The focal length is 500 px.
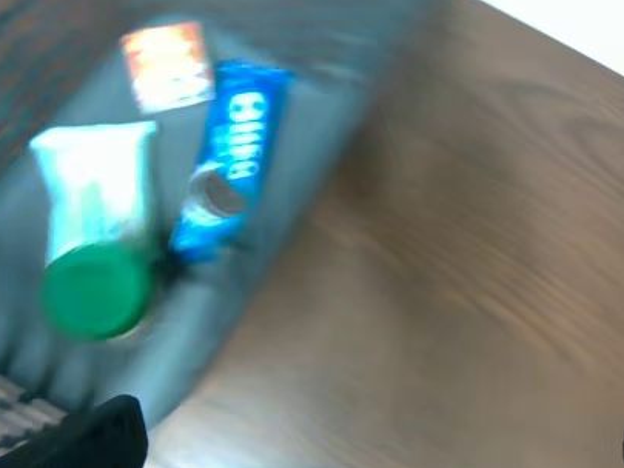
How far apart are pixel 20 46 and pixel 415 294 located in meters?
0.382

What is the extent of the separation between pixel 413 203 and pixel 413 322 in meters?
0.122

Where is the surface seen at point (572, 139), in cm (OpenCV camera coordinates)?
(29.6, -10.8, 53.6)

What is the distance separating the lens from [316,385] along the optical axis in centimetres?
45.3

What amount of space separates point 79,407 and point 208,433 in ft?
0.338

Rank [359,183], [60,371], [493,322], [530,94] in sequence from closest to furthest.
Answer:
[60,371] → [493,322] → [359,183] → [530,94]

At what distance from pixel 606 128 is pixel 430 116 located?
0.210 m

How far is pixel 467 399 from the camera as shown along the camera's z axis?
449mm

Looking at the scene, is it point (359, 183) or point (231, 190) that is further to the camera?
point (359, 183)

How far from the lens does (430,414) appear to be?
445 mm

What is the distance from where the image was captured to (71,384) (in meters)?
0.421

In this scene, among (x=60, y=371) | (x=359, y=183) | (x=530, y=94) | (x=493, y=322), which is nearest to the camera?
(x=60, y=371)

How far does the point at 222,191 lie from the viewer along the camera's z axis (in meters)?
0.446

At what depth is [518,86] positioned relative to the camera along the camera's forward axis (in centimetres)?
55.4

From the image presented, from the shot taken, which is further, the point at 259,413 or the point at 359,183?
the point at 359,183

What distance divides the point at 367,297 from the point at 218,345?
5.64 inches

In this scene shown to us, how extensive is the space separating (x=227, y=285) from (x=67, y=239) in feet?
0.426

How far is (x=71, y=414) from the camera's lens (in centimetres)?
41.2

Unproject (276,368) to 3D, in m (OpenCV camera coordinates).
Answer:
(-0.031, 0.122, 0.457)

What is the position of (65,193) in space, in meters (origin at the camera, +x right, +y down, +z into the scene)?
(-0.201, -0.033, 0.444)

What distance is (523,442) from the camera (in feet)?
1.433

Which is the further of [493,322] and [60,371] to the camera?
[493,322]

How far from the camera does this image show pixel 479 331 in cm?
46.9
